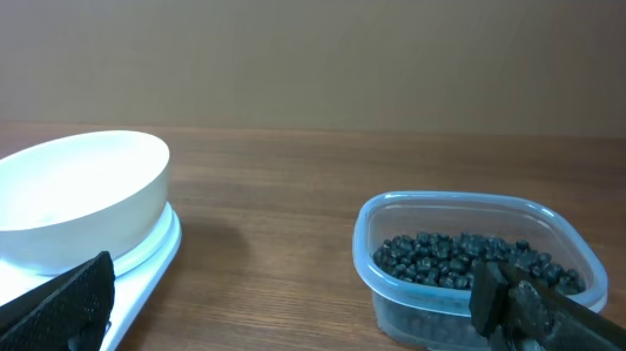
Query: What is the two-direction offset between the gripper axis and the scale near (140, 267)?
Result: 5.5 in left; 6.6 in down
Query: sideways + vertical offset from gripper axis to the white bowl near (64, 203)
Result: 9.6 in left; 5.9 in down
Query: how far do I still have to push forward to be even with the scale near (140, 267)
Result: ~7.1 in
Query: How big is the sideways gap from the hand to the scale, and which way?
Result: 5.5 in left
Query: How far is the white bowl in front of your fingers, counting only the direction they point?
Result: ~9.9 in
